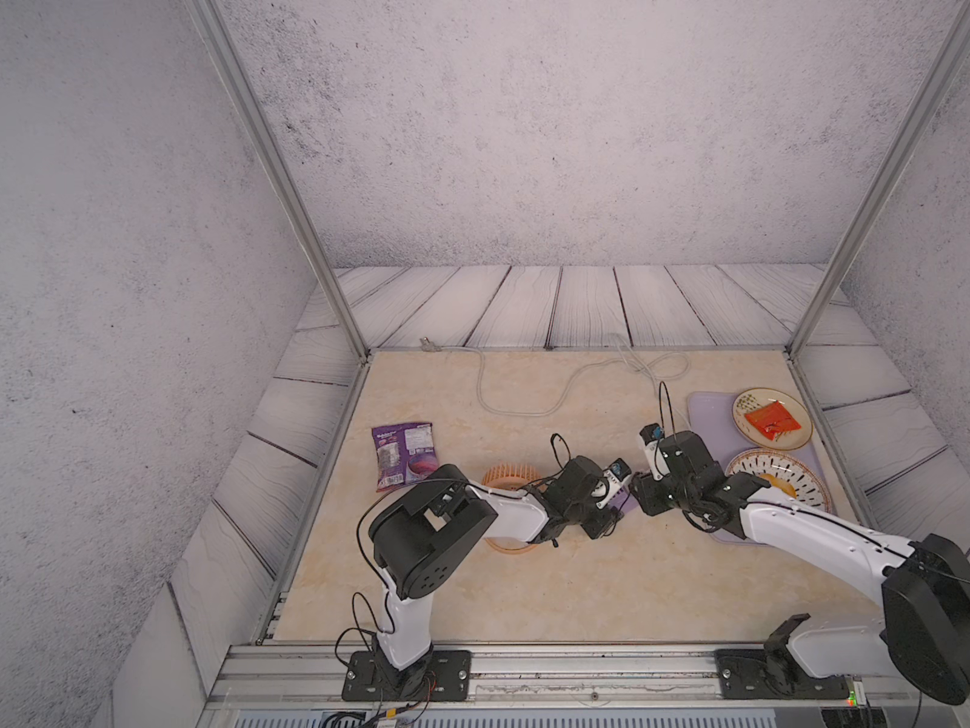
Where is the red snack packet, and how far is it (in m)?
(772, 419), 1.052 m
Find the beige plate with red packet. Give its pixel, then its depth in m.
(771, 417), 1.064 m
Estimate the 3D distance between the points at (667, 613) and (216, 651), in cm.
75.6
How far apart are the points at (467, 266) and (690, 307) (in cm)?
56.6
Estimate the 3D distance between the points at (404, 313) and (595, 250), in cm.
51.7
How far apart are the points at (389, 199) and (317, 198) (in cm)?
14.8
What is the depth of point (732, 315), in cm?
119.6
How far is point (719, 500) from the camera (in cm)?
61.6
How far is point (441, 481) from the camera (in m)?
0.539
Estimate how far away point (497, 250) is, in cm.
104.9
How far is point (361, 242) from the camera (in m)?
1.030
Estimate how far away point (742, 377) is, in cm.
118.4
